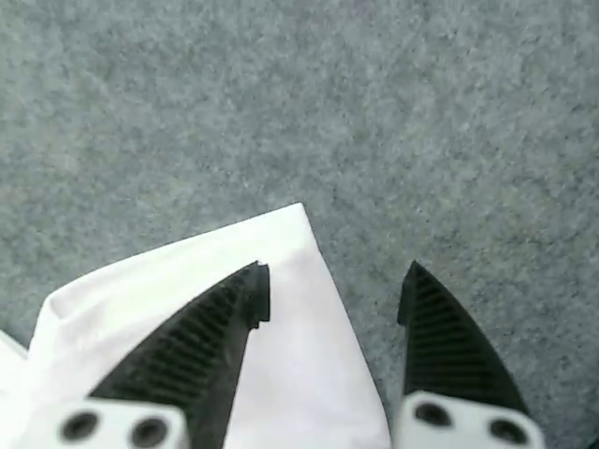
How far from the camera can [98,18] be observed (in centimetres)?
12.9

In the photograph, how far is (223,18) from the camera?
130 millimetres

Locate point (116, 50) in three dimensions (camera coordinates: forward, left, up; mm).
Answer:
(131, 55, 52)

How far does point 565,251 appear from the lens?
0.150 m

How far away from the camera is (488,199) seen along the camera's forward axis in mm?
145

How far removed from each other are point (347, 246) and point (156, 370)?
0.079 metres

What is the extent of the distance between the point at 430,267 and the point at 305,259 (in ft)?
0.144

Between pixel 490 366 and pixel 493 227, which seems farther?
pixel 493 227

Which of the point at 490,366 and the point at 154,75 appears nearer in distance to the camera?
the point at 490,366

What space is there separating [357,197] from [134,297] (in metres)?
0.083

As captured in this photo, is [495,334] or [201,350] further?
[495,334]

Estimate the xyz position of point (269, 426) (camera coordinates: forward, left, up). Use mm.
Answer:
(158, 9, -76)

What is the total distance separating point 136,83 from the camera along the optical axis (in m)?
0.134

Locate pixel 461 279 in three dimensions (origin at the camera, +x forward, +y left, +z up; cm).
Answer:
(15.1, -5.9, -2.1)

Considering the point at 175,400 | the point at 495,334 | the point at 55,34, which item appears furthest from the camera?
the point at 495,334

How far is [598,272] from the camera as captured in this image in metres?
0.152

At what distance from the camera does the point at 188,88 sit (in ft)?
0.441

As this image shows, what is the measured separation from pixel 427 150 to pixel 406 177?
0.011m

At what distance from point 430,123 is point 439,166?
1.5cm

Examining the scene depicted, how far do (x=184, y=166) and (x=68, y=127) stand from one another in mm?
38

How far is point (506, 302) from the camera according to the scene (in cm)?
15.3

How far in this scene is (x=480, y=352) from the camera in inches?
3.65

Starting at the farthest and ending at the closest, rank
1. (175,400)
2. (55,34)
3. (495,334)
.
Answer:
(495,334) > (55,34) > (175,400)
